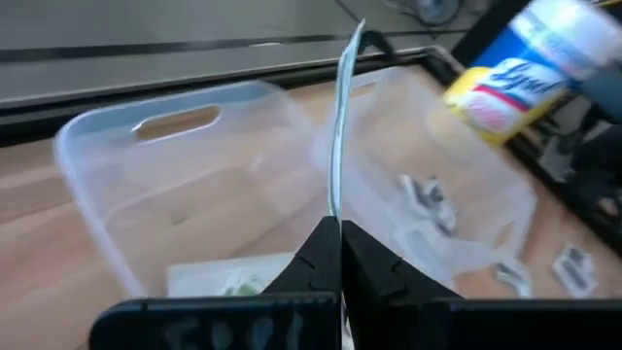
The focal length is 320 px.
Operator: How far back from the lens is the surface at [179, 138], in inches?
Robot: 10.3 inches
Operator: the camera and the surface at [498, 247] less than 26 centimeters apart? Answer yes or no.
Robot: no
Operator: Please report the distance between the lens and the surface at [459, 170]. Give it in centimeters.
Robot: 43.7 centimeters
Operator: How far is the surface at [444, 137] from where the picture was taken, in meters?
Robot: 0.443 meters
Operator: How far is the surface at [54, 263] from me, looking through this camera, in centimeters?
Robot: 17.4 centimeters
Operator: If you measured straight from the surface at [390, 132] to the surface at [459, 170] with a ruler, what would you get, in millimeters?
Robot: 117 millimeters
